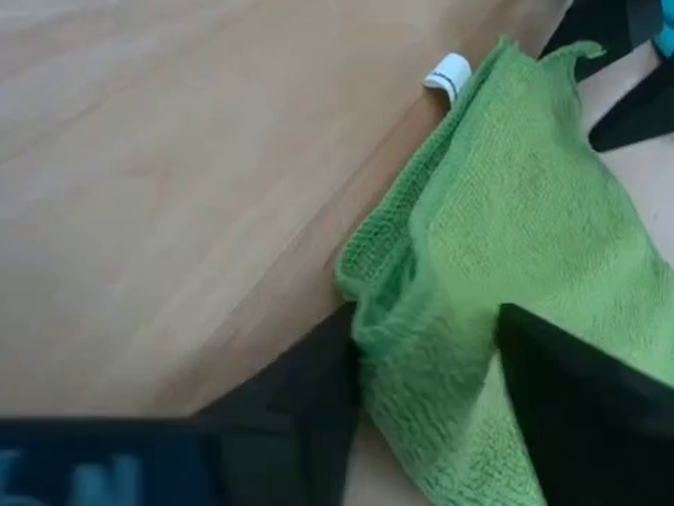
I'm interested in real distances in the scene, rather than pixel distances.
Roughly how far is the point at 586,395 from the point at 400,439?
5.1 cm

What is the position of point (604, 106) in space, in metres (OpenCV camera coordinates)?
(0.132, -0.073, 0.212)

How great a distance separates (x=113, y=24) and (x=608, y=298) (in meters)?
0.176

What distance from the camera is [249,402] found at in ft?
0.208

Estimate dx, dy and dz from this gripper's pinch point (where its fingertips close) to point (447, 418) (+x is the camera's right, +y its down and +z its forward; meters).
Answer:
(0.005, 0.021, 0.000)

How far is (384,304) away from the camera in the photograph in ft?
0.348

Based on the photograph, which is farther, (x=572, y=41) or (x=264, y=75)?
(x=572, y=41)

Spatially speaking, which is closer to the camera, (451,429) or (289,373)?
(289,373)

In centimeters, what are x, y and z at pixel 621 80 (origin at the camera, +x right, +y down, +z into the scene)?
(15.4, -9.4, 23.2)

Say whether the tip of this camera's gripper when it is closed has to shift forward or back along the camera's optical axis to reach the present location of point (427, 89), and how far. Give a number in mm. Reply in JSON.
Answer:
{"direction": "forward", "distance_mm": 33}

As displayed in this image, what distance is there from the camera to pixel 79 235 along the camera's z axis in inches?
3.23

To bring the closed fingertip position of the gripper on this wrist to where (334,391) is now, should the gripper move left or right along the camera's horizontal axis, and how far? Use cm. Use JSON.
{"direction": "left", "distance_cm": 2.2}

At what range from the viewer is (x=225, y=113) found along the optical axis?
101 millimetres

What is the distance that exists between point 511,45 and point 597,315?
0.340 feet

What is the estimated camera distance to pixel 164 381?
0.085m

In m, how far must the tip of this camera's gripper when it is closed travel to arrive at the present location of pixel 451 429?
0.025

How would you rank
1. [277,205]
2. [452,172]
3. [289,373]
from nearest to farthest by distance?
[289,373], [277,205], [452,172]

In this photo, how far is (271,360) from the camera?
2.99 inches

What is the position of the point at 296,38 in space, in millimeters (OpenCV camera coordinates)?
(-10, -54, 116)

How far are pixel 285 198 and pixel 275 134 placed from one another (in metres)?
0.015

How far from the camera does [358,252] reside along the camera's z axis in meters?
0.113

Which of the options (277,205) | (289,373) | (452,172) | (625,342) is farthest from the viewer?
(625,342)

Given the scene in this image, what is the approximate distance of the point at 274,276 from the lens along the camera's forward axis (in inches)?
3.98

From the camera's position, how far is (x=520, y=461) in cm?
12.6

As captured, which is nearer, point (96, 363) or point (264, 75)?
point (96, 363)

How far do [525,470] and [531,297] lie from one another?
0.170 feet

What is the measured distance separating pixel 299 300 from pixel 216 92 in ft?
0.159
